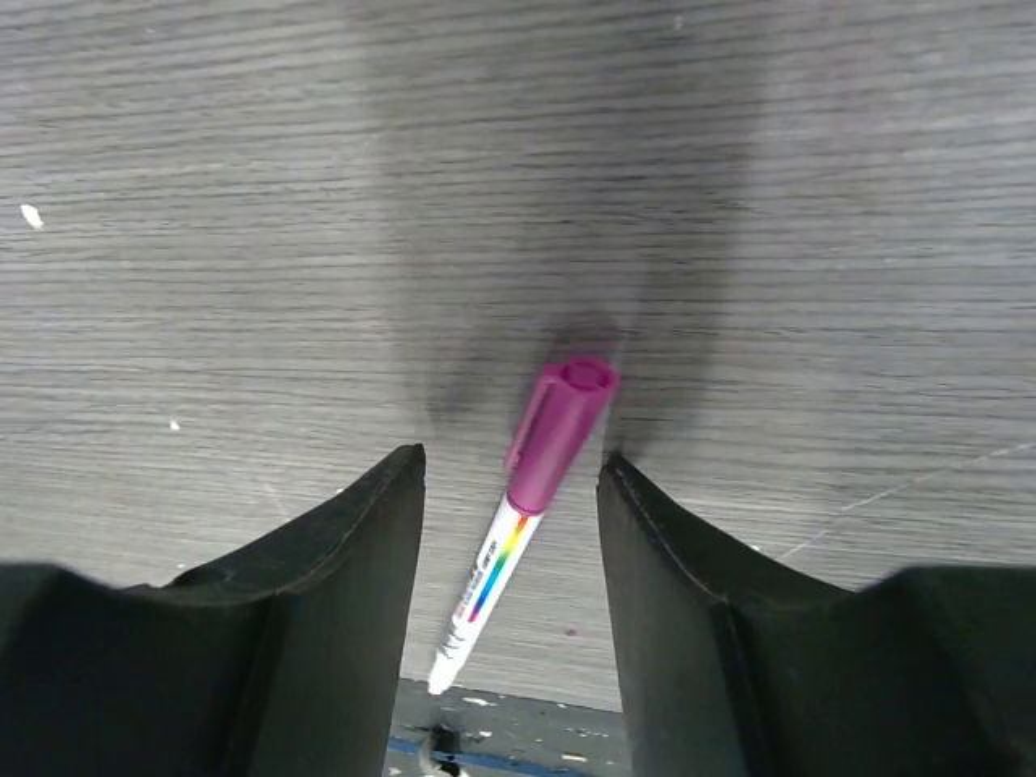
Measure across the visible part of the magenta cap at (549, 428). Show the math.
Physical size ≈ 1.4 cm
Edge pixels: (525, 414), (581, 447)
Apparent size = sqrt((581 - 525)^2 + (447 - 414)^2) = 65 px
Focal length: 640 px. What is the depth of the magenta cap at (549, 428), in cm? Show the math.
Depth = focal length * physical size / apparent size = 640 * 1.4 / 65 = 13.8 cm
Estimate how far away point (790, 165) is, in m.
0.101
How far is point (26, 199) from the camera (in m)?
0.137
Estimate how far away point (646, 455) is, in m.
0.147
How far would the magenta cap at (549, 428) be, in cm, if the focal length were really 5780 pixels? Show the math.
Depth = focal length * physical size / apparent size = 5780 * 1.4 / 65 = 124.5 cm
